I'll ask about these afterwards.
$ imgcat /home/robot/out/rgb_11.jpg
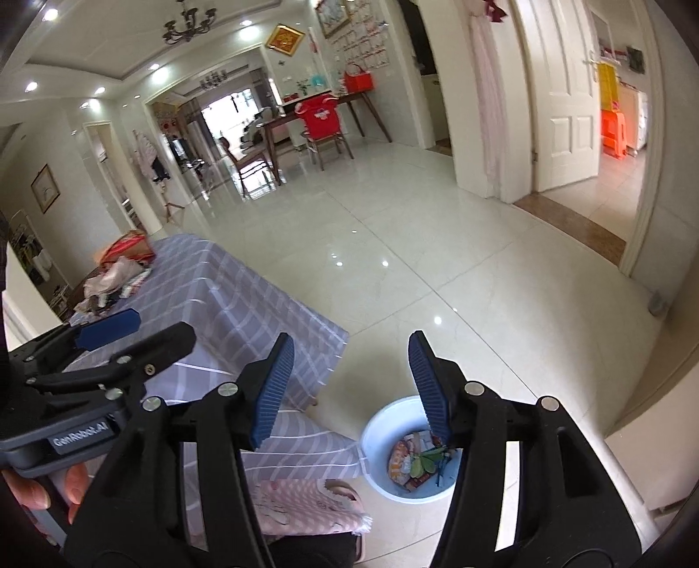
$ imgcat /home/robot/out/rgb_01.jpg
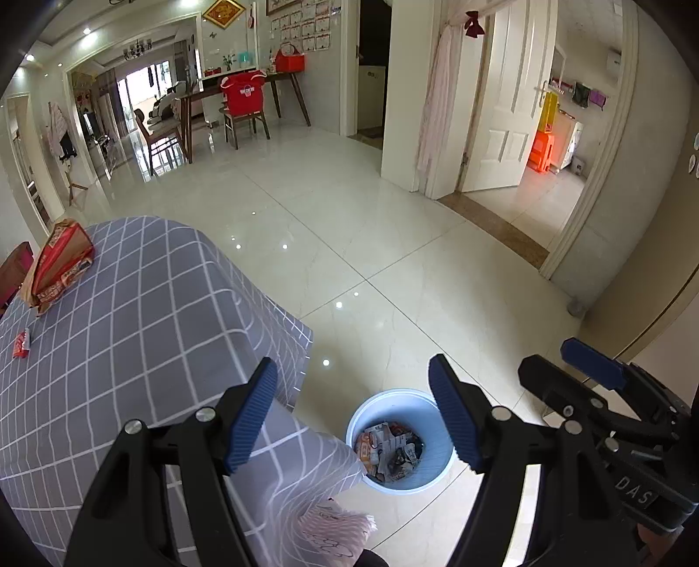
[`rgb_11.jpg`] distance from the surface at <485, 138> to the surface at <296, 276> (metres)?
Best guess: 1.33 m.
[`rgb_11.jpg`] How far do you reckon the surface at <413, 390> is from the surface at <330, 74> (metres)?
The distance is about 4.31 m.
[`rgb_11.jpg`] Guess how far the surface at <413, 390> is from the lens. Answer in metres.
It's 0.81 m away.
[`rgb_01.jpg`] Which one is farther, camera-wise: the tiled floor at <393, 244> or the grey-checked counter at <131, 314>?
I think the tiled floor.
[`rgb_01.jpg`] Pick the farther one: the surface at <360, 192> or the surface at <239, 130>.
I think the surface at <239, 130>.
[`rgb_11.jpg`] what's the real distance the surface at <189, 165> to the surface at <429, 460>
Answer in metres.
Roughly 5.30 m in a straight line.
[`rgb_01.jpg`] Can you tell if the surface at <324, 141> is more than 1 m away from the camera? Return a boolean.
true
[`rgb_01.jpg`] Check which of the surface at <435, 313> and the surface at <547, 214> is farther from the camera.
It's the surface at <547, 214>.
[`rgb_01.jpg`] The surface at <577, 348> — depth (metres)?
0.13 m.
